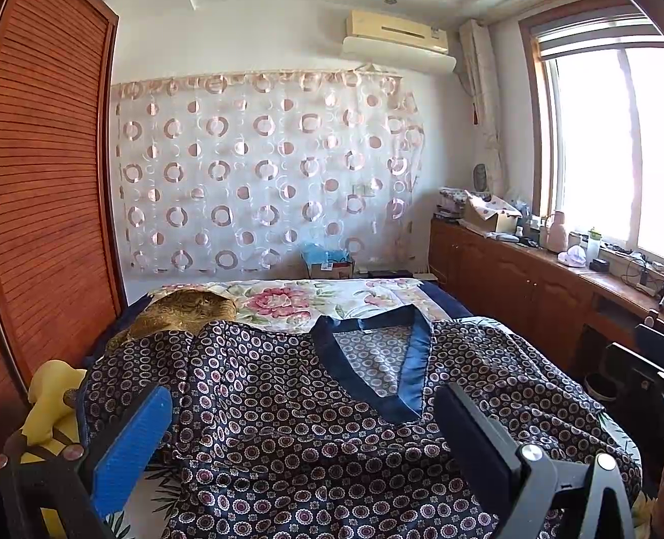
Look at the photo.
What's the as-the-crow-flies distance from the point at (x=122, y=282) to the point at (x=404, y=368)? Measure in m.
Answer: Close to 1.265 m.
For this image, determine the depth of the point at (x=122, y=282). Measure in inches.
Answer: Around 45.7 in.
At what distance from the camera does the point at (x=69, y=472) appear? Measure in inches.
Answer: The depth is 1.7 in.
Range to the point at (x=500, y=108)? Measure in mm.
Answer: Close to 1842 mm.
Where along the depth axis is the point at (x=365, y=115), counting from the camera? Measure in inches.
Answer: It's roughly 79.8 in from the lens.
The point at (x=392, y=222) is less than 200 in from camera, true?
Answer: yes
